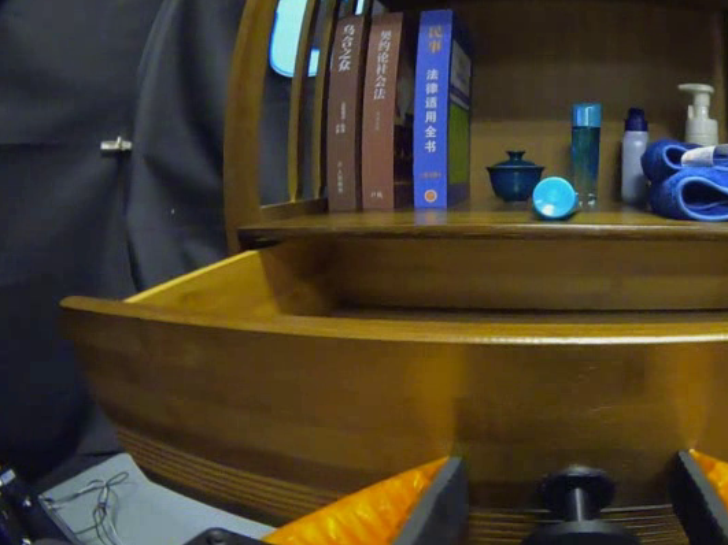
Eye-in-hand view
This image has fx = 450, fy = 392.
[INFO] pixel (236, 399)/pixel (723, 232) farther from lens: Pixel (723, 232)
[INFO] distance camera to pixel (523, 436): 13cm
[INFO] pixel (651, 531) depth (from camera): 12cm
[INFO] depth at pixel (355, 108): 52cm
